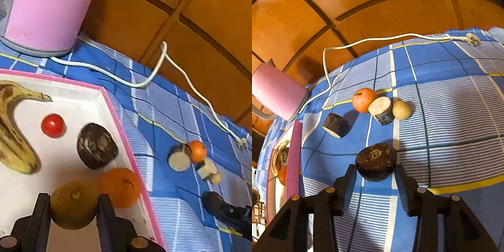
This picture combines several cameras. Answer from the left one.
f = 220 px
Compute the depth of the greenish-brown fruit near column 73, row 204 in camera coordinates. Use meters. 0.101
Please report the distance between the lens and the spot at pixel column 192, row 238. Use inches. 8.8
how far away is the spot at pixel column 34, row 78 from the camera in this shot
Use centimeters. 24.5
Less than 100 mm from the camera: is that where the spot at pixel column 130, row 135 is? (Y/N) N
